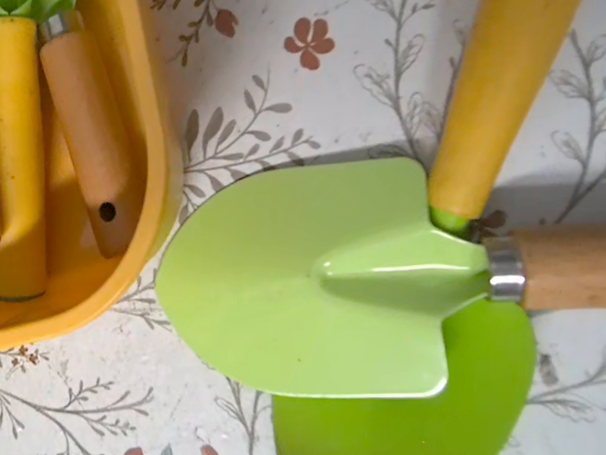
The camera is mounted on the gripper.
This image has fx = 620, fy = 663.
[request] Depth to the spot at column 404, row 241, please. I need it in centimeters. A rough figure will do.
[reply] About 22 cm from the camera.
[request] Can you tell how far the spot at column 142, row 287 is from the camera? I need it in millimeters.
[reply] 240 mm.
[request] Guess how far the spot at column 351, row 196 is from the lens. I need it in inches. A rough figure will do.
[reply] It's 9 in away.
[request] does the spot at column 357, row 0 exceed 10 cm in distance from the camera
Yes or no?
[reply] yes
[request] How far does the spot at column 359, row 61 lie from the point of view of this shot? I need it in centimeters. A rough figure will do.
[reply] Close to 23 cm.
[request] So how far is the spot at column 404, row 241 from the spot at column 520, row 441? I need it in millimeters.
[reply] approx 70 mm
